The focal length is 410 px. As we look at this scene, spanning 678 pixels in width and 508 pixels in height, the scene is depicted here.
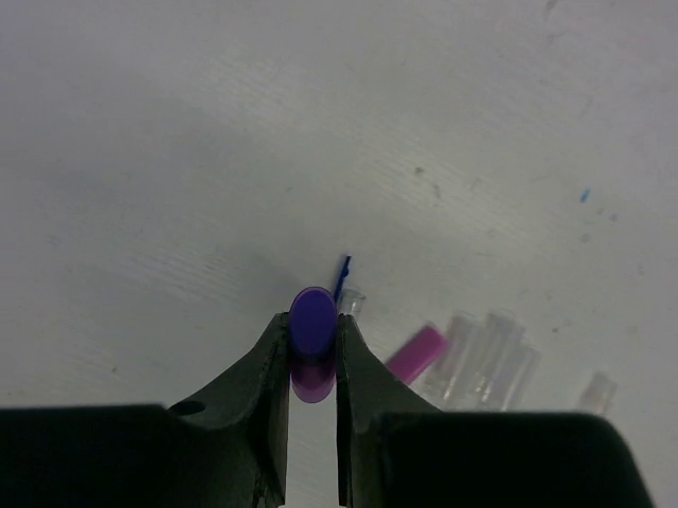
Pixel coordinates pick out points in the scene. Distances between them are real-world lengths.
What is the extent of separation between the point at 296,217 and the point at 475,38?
0.10 meters

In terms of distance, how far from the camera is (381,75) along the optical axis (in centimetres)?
16.8

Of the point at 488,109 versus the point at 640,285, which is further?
the point at 640,285

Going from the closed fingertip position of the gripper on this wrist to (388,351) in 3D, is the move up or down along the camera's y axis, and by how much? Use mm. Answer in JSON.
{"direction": "down", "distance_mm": 19}

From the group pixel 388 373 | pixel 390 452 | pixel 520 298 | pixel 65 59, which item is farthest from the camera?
pixel 520 298

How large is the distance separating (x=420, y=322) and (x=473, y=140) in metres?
0.08

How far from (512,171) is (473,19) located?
65 millimetres

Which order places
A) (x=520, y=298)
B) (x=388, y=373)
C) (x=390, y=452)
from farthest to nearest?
1. (x=520, y=298)
2. (x=388, y=373)
3. (x=390, y=452)

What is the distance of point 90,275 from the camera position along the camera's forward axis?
6.78 inches

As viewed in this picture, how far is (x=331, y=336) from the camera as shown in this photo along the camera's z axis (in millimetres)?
128

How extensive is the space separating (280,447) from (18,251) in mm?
140

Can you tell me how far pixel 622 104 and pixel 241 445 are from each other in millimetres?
202

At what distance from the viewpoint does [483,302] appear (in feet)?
0.62

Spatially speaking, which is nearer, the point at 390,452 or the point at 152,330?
the point at 390,452

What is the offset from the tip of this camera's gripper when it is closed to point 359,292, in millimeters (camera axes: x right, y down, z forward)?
(14, -9, 35)

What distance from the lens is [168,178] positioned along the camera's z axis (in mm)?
168

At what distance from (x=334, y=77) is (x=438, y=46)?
4.5 centimetres

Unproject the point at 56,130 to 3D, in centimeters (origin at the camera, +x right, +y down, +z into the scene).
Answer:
(-11.4, -5.0, 16.1)

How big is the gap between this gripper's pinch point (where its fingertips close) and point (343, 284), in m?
0.04

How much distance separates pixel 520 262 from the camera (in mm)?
188

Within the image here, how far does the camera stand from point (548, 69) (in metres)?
0.17

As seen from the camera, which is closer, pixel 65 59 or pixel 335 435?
pixel 65 59

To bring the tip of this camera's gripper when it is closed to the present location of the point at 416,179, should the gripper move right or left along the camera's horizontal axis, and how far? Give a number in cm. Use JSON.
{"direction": "right", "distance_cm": 3.9}

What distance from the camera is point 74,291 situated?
0.17 m

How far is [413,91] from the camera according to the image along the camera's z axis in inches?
6.69

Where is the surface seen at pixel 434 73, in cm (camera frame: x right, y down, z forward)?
(3.7, -7.6, 16.9)

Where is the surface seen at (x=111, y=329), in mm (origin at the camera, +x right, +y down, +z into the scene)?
(-101, 31, 177)
